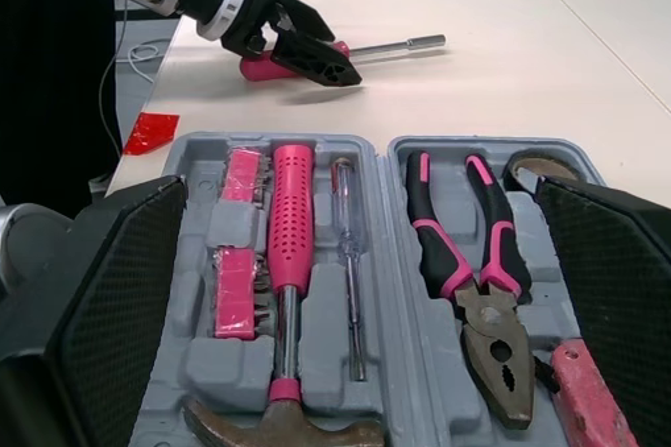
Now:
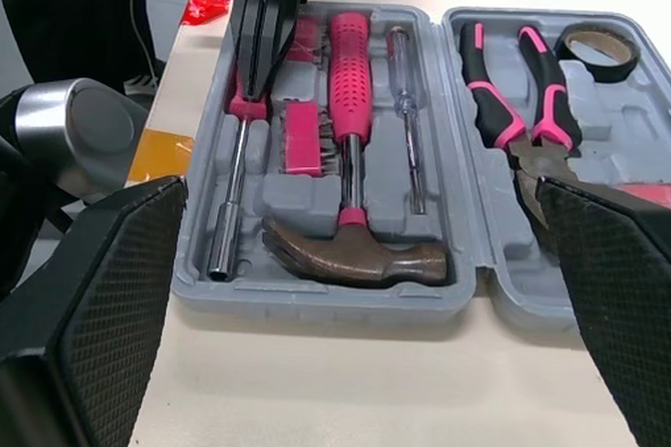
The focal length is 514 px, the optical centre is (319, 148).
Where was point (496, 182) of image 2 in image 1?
[441, 341]
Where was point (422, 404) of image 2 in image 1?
out of view
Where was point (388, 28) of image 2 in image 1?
[332, 159]
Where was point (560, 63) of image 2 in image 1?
[507, 196]
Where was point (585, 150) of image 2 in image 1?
[536, 295]
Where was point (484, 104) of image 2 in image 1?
[429, 246]
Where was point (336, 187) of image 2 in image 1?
[268, 354]
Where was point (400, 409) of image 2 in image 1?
out of view
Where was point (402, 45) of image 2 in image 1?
[346, 179]
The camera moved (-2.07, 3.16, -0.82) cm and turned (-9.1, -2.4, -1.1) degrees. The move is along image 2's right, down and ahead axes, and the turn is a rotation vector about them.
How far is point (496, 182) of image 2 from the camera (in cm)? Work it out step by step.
In image 1: (441, 341)
Lens distortion: small
With the camera's turn undone = (441, 341) rotated by (9.1, 2.4, 1.1) degrees = (455, 256)
Shift in y = 256 − 182 = 74 px
Pixels from centre = 256 − 148 = 108 px
Depth = (focal length × move down − pixels from centre × move ahead) ÷ shift = (514 × 3.16 − 108 × (-0.82)) ÷ 74 = (1624.24 − (-88.56)) ÷ 74 = 1712.8 ÷ 74 = 23.1 cm
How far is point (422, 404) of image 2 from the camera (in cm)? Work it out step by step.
In image 1: out of view, so can't triangulate
Depth ≈ 17.7 cm
